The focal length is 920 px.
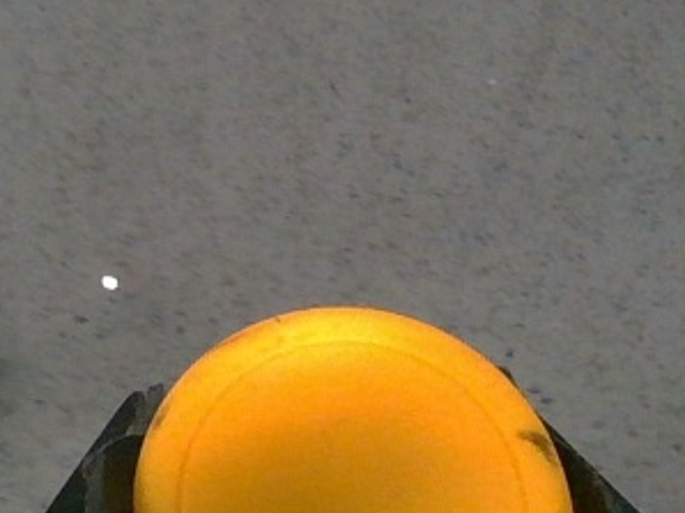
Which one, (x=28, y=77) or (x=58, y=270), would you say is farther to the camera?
(x=28, y=77)

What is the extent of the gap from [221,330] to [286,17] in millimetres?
166

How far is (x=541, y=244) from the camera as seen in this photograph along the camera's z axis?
31.9 centimetres

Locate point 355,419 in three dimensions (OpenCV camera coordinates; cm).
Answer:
(0.1, 1.4, 8.0)

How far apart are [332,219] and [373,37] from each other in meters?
0.11

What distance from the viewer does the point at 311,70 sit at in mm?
367

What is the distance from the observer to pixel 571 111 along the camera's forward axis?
1.205 feet

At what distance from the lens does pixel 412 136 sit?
34.8 centimetres

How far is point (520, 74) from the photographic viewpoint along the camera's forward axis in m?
0.38

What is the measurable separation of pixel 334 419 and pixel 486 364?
0.050 ft

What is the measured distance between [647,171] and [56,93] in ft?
0.73

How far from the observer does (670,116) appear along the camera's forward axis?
37.2 centimetres

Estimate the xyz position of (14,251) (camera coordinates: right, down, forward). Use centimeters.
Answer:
(-10.6, -0.1, 28.8)

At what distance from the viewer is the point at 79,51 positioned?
0.36 meters

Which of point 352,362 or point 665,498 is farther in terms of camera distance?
point 665,498

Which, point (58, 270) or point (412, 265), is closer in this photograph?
point (58, 270)

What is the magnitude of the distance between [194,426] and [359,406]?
1.4cm

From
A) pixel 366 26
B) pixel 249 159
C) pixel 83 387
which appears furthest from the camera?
pixel 366 26

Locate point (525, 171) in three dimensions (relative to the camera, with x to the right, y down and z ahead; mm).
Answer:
(65, -31, 342)

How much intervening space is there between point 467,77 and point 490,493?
313 millimetres

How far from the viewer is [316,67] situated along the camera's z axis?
36.8 centimetres

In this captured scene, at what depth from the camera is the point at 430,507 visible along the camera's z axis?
0.253 feet

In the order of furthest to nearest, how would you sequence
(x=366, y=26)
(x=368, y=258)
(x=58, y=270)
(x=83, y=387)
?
(x=366, y=26) → (x=368, y=258) → (x=58, y=270) → (x=83, y=387)
